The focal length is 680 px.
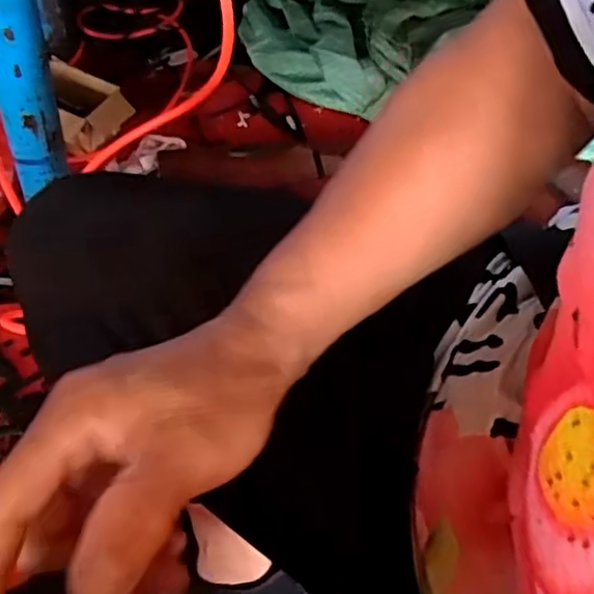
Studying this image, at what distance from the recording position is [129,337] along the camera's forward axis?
1.201 feet

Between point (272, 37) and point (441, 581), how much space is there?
3.213 feet

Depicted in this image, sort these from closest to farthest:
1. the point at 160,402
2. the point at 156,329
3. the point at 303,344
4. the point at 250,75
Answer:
the point at 160,402 < the point at 303,344 < the point at 156,329 < the point at 250,75

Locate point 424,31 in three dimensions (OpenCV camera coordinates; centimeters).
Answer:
(21.1, -44.0, 110.0)

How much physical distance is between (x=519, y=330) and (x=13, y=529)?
0.739ft

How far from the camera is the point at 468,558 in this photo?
0.852 ft

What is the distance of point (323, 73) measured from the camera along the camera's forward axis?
1.05m

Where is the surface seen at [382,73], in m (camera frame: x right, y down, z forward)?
(0.127, -0.336, 0.997)

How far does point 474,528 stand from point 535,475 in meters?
0.05

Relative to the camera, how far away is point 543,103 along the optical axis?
0.28 meters

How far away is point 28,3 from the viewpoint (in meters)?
0.57

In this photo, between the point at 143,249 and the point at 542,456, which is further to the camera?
the point at 143,249

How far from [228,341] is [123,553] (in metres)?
0.07

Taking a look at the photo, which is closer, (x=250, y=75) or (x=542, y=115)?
(x=542, y=115)

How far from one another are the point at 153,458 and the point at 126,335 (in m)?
0.17

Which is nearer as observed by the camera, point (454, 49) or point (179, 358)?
point (179, 358)

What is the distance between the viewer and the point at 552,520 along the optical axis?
212mm

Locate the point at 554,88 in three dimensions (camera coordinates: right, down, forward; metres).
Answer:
(0.105, -0.086, 0.280)

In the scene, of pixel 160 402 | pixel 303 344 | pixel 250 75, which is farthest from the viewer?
pixel 250 75

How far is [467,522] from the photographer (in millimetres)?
265

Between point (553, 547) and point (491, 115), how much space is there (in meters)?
0.15

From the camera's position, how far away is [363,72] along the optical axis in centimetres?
100.4

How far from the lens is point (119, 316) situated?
368 millimetres
